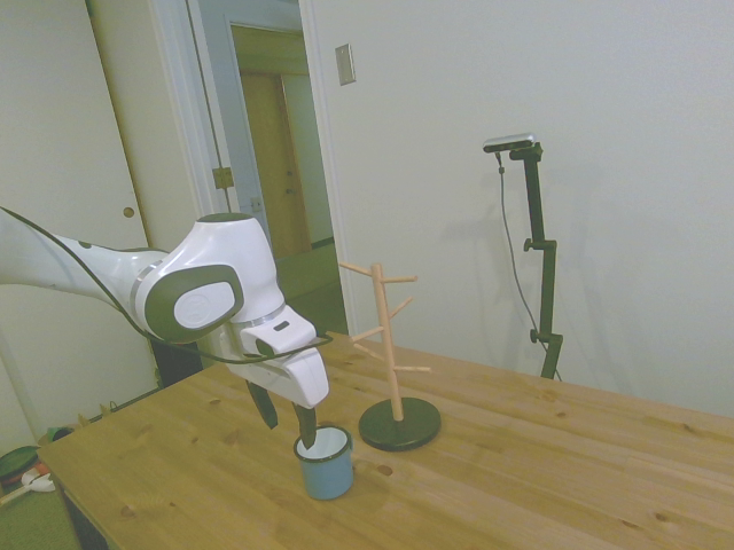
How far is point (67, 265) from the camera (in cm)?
50.8
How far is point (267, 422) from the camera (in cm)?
70.0
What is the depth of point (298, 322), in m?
0.59
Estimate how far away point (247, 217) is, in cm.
55.5
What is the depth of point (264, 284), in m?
0.56
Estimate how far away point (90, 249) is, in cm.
52.9
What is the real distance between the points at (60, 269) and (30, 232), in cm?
5.7
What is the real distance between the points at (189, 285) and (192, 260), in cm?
3.6
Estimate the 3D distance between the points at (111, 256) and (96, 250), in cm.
1.8
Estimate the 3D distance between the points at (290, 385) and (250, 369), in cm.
9.1
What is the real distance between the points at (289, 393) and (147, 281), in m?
0.23
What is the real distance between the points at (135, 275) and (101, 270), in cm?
4.7
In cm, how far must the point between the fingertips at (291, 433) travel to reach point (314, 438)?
4.9
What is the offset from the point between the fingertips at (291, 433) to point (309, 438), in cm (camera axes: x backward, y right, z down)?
4.2, 3.2, -0.8
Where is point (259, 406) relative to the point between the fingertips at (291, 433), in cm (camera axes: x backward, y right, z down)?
-1.0, -5.1, -3.9
